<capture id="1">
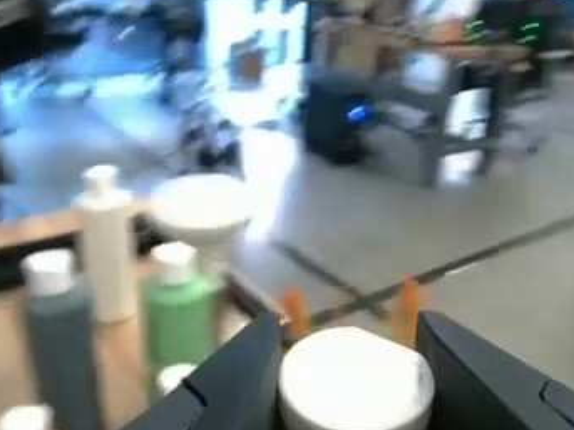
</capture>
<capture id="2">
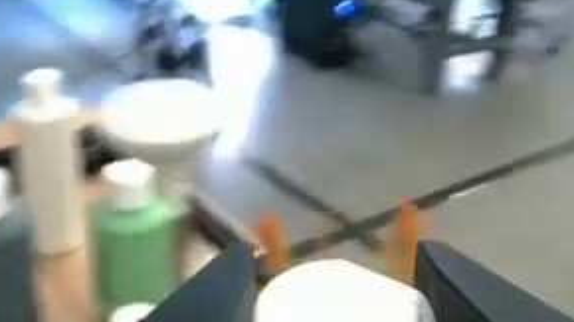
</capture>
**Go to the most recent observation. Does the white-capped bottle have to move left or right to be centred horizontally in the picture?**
right

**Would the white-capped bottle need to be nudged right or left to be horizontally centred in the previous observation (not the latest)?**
right

